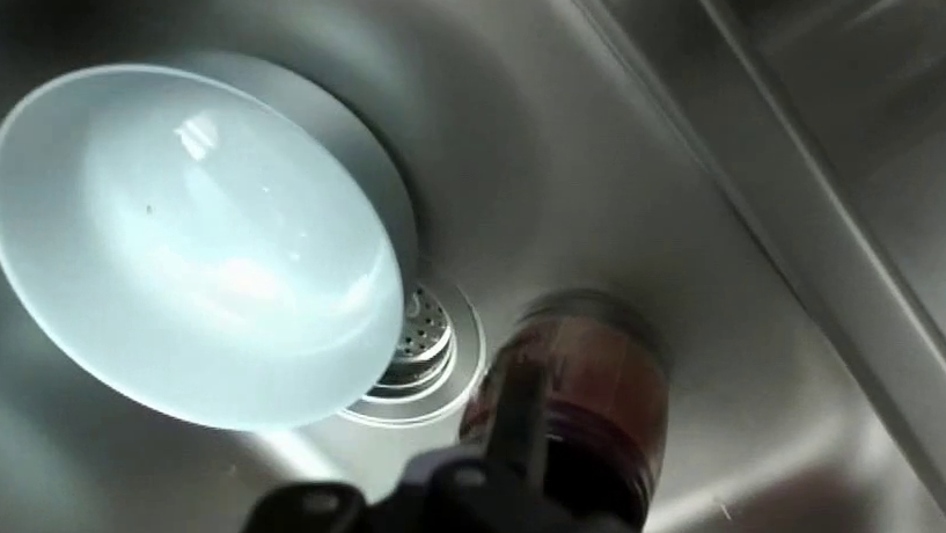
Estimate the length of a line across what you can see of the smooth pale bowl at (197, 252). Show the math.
Real span: about 18.3 cm
Edge pixels: (2, 267), (415, 223)
Span in the image = sqrt((415 - 2)^2 + (267 - 223)^2) = 415 px
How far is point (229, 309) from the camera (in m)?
0.450
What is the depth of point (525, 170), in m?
0.395
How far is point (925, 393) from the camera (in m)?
0.258
